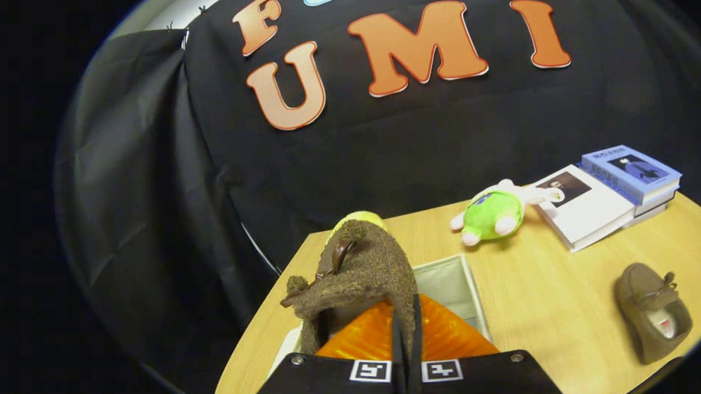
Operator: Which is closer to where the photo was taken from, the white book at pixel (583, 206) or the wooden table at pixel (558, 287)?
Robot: wooden table
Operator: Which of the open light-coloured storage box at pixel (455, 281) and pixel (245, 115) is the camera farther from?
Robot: pixel (245, 115)
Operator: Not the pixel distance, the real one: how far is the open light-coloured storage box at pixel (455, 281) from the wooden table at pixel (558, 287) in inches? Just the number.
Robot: 8.2
